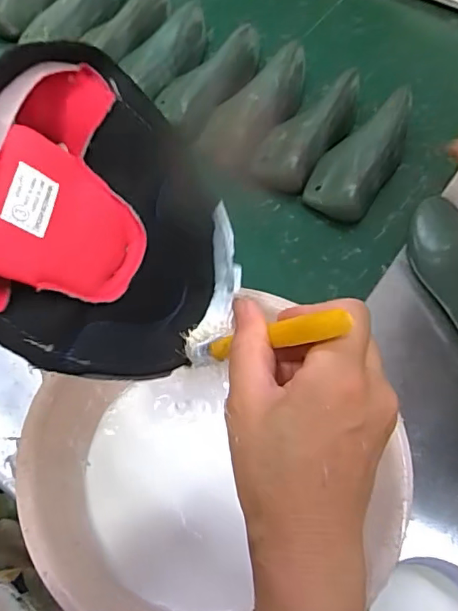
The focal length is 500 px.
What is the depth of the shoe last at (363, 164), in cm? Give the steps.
Opposite edges: (408, 87), (319, 214)
Real span ≈ 21.6 cm
Apparent span = √((408 − 319)² + (214 − 87)²) = 155 px
Distance = focal length × real span / apparent span = 500 × 21.6 / 155 = 69.7 cm
